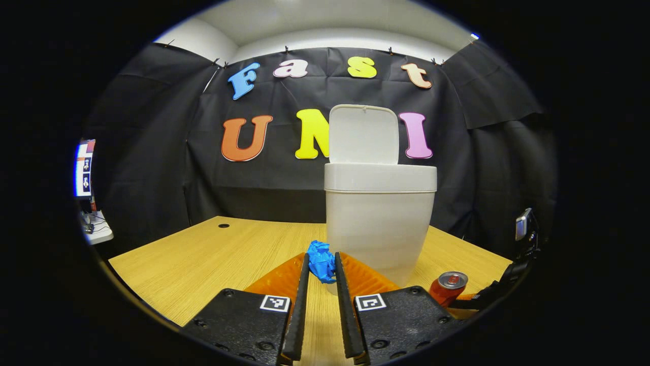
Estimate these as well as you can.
Input: Camera-to-point at (201, 175) range?
A. 16.3 in B. 46.5 in C. 27.5 in
Output: C
Input: In this picture, how far from the camera is the point at (296, 115)?
A. 28.8 in B. 13.3 in
Output: A
Input: Camera-to-point at (422, 249) range?
A. 15.6 in B. 56.1 in C. 29.6 in
Output: A
